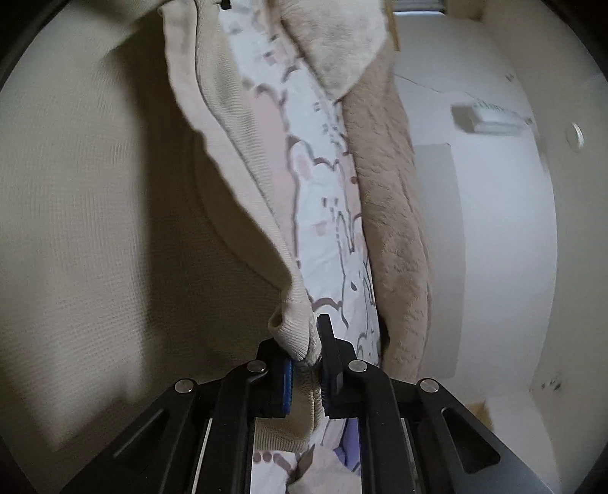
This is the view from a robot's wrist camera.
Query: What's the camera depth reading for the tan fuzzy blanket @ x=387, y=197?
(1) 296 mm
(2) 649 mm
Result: 2
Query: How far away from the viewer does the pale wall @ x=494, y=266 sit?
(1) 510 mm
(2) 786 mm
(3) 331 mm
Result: 2
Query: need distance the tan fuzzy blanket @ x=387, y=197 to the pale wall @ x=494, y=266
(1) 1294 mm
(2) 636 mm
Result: 2
